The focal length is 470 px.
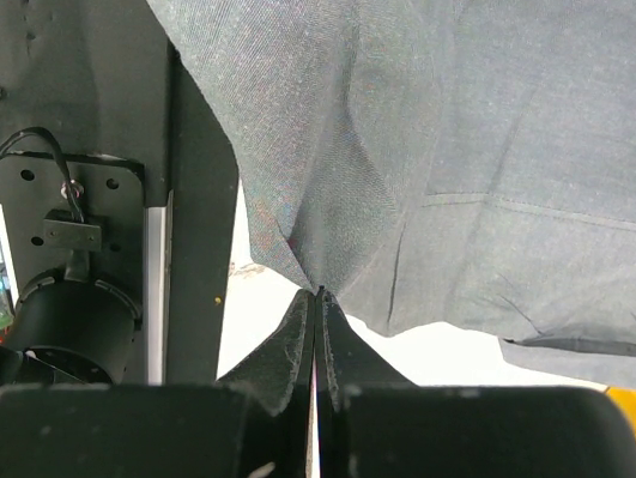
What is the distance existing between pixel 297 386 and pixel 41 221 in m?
0.233

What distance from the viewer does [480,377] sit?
0.386 meters

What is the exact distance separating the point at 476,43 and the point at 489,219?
0.107m

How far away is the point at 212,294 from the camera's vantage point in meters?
0.307

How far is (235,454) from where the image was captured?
0.106ft

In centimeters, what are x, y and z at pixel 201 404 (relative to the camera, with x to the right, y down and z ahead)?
(-0.8, 1.2, 3.3)

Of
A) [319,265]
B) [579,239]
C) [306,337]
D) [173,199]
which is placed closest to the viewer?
[306,337]

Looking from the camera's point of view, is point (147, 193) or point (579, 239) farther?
point (579, 239)

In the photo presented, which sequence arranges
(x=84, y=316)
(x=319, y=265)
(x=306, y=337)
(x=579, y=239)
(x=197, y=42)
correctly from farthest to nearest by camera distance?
(x=579, y=239) > (x=84, y=316) > (x=319, y=265) > (x=197, y=42) > (x=306, y=337)

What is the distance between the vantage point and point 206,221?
27.9 centimetres

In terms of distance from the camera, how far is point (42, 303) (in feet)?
0.820

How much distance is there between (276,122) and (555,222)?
0.226 m

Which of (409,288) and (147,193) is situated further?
(409,288)

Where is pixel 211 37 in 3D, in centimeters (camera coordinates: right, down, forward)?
(-3.1, -5.8, 13.5)

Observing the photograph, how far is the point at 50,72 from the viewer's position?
21.4 centimetres

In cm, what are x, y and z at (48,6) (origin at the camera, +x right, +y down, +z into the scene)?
(-11.6, -10.0, 20.0)

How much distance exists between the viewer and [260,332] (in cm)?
32.6

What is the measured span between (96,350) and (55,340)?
1.9cm

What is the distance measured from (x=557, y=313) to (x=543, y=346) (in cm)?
2.6

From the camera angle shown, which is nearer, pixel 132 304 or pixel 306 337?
pixel 306 337

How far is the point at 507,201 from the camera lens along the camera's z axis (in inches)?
11.33

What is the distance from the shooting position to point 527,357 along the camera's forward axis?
33.0 centimetres

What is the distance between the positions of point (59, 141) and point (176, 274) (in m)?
0.106
